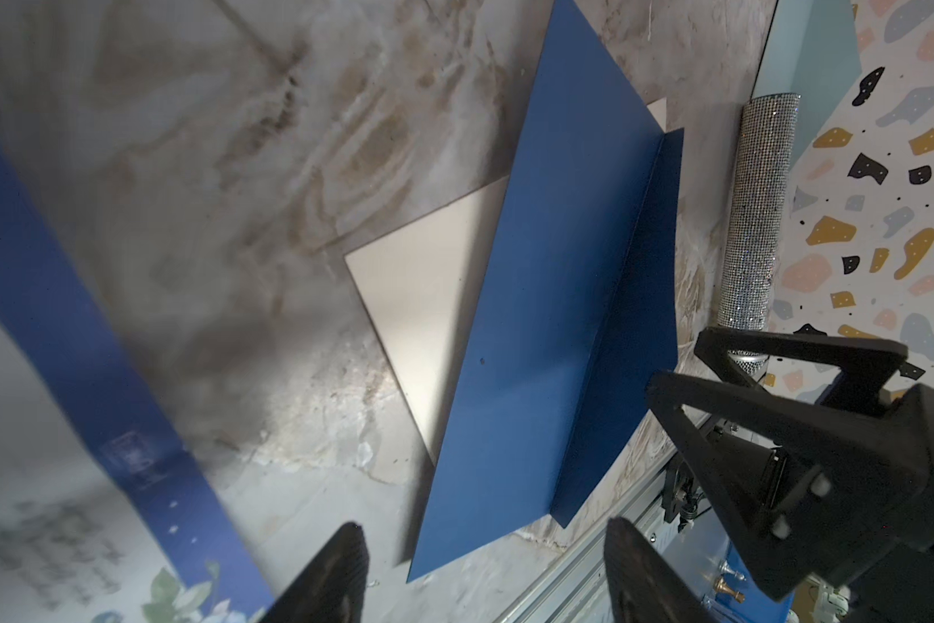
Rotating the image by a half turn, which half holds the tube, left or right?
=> Left.
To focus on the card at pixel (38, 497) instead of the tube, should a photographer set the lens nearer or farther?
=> Nearer.
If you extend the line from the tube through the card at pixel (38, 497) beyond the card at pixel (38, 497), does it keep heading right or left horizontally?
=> Left.
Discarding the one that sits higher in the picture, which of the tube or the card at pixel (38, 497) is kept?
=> The card.
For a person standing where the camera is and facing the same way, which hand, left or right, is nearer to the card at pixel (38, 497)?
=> Left.
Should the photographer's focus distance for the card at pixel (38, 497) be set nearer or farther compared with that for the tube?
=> Nearer.
